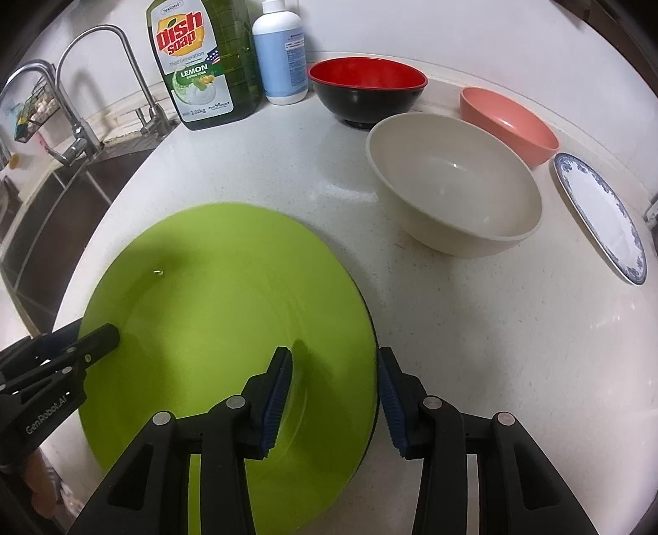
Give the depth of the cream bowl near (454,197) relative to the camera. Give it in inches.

7.7 inches

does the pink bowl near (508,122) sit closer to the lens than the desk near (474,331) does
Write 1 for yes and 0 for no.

0

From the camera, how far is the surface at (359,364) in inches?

4.2 inches

